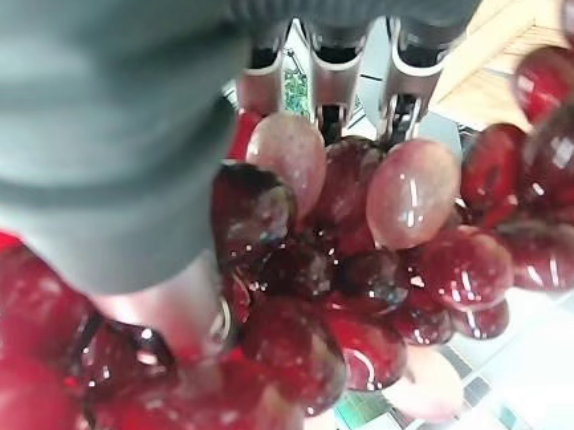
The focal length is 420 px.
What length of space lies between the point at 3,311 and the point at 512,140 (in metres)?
0.13

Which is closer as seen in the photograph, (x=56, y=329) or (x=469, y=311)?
(x=56, y=329)

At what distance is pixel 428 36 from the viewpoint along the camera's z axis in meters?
0.10

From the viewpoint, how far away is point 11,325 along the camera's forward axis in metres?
0.07

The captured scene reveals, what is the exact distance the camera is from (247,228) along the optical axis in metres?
0.09

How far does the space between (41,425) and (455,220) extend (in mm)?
101

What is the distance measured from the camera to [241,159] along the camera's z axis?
13.0cm

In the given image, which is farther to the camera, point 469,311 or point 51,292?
point 469,311

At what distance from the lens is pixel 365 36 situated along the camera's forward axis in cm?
12.3

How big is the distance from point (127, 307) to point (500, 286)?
0.09 meters

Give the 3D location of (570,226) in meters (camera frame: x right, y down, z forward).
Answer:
(0.074, 0.003, 0.112)

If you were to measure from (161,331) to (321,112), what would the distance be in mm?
99

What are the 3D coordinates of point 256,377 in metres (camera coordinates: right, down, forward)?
(-0.006, 0.031, 0.078)

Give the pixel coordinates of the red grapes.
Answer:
(292, 308)

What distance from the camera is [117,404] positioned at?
7.2 cm

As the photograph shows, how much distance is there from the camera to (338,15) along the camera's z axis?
2.75 inches

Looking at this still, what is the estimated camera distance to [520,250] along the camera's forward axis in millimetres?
109

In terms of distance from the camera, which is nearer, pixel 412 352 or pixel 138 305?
pixel 138 305
